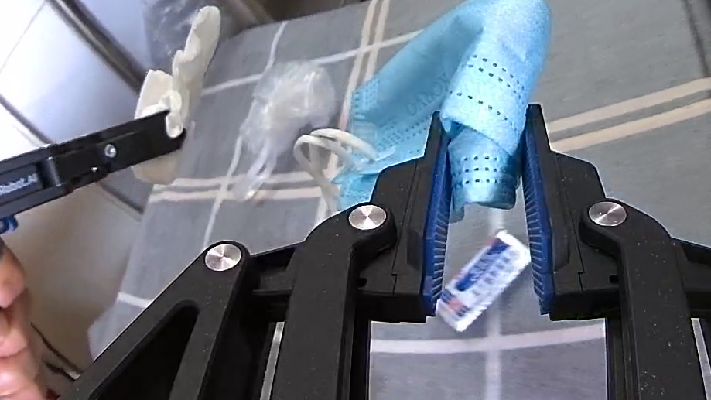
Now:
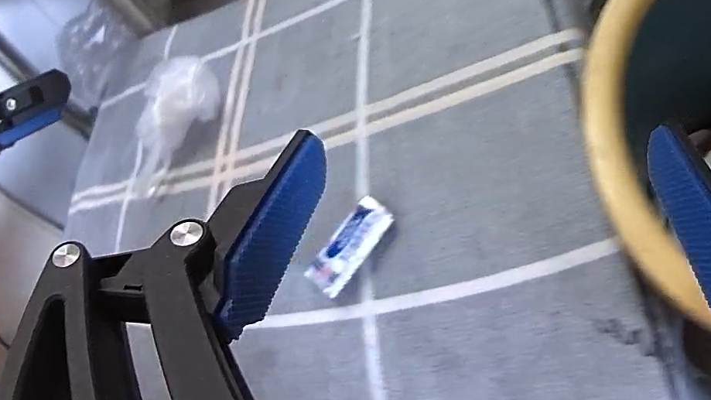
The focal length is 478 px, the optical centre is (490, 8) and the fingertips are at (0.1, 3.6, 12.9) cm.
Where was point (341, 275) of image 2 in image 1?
[471, 309]
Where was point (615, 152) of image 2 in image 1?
out of view
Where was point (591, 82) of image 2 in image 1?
out of view
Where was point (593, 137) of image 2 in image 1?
out of view
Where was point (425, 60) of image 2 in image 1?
[570, 92]
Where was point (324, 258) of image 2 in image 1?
[454, 291]
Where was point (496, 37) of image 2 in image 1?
[645, 76]
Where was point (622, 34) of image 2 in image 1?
out of view
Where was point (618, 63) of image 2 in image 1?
out of view
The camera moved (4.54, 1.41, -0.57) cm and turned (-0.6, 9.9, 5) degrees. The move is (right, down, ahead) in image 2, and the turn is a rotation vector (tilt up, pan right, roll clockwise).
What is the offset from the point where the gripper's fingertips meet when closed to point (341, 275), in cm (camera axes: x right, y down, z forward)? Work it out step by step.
In image 1: (471, 309)
Lens distortion: too large to triangulate
Estimated depth ≈ 20.9 cm
Right of the camera ≈ -7.7 cm
Down from the camera ≈ 13.7 cm
Offset = (right, down, depth) - fingertips = (-7.7, 13.7, 20.9) - (0.1, 3.6, 12.9) = (-7.8, 10.1, 8.0) cm
Would closing now pinch that exact spot? no
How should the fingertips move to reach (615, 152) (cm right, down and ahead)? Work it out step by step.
In image 1: out of view, so can't triangulate
Estimated depth ≈ 19.3 cm
Right of the camera ≈ 5.4 cm
Down from the camera ≈ 6.1 cm
Offset = (right, down, depth) - fingertips = (5.4, 6.1, 19.3) - (0.1, 3.6, 12.9) = (5.3, 2.5, 6.4) cm
Would closing now pinch that exact spot? no
